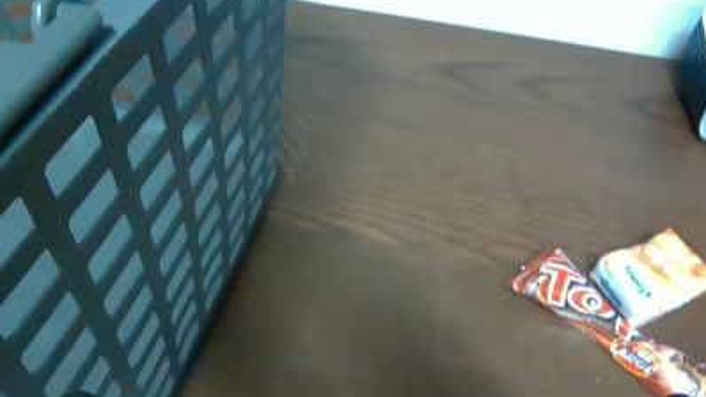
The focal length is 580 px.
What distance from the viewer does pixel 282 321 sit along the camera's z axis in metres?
0.404

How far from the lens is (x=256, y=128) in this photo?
0.355m

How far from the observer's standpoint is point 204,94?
0.254 m

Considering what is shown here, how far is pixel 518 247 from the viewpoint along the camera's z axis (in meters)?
0.452

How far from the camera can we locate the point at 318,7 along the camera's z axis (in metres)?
0.694

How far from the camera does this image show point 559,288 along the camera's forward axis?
15.74 inches

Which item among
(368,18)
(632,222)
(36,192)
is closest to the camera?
(36,192)

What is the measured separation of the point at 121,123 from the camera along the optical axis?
0.191 m

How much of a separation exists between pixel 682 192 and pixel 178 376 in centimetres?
43.9

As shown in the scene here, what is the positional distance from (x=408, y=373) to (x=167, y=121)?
238mm

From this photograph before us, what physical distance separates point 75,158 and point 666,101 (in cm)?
58.3

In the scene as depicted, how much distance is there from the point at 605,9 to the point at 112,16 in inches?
23.61

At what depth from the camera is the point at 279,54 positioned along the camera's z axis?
36.0cm

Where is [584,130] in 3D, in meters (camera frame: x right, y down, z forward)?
(0.224, -0.066, 0.551)

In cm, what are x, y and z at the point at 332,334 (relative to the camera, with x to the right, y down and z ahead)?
(-1.4, 9.5, 39.8)

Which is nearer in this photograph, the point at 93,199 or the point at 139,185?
the point at 93,199

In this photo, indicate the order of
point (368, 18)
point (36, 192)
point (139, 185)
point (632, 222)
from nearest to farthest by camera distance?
point (36, 192) < point (139, 185) < point (632, 222) < point (368, 18)

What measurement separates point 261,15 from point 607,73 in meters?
0.450

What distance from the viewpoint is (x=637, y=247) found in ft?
1.356

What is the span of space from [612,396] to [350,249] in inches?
8.34

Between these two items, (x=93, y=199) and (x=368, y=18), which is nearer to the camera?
(x=93, y=199)

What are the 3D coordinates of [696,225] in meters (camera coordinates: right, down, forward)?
(0.289, 0.023, 0.472)

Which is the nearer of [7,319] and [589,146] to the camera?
[7,319]
